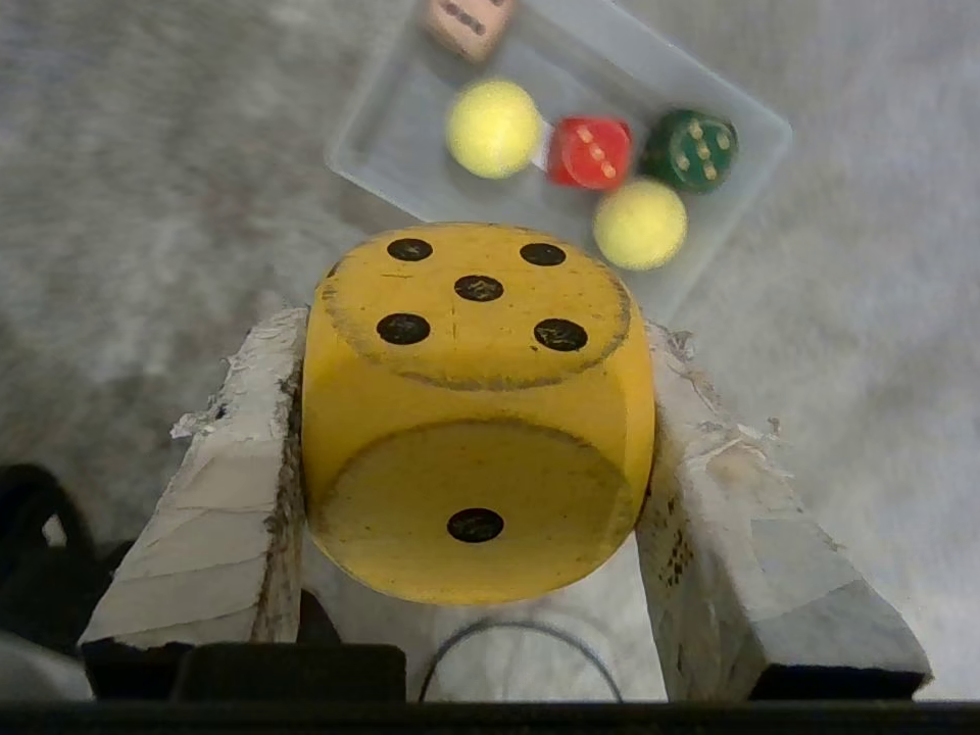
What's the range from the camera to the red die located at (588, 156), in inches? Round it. Its depth is about 18in.
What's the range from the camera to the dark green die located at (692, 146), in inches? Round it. Its depth is about 18in.
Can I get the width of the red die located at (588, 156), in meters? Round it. I'd estimate 0.06m.
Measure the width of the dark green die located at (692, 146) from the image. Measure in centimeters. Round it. The dark green die located at (692, 146): about 6cm.
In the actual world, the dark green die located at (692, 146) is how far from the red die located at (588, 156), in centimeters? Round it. That's roughly 7cm.
